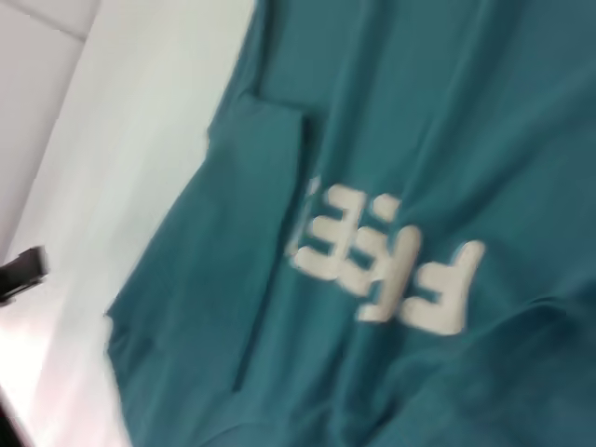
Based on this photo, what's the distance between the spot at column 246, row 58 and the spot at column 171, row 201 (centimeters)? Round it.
14 centimeters
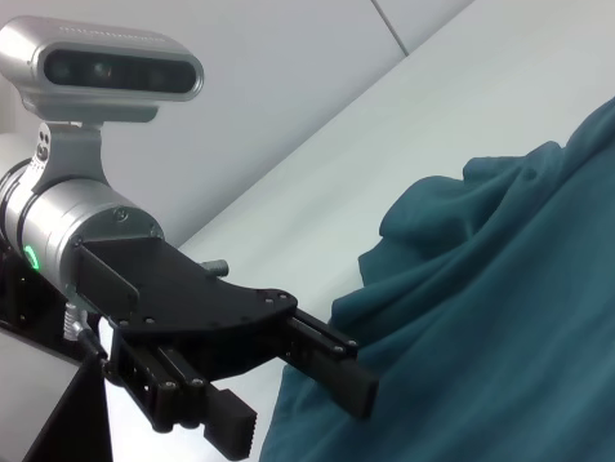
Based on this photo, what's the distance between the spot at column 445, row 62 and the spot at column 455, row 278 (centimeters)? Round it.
36 centimeters
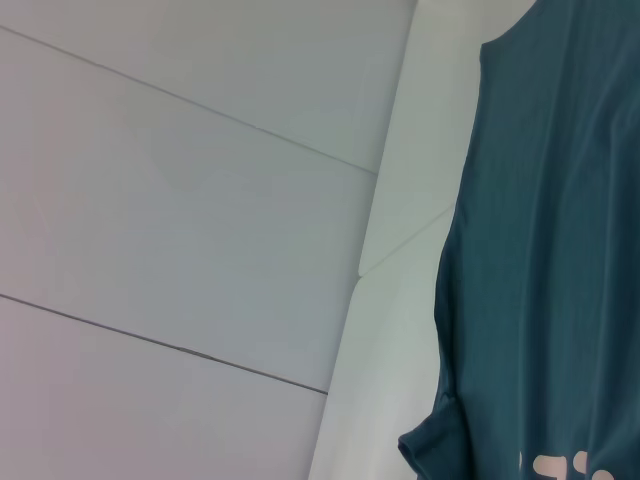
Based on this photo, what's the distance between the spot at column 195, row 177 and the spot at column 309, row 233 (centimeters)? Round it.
20 centimeters
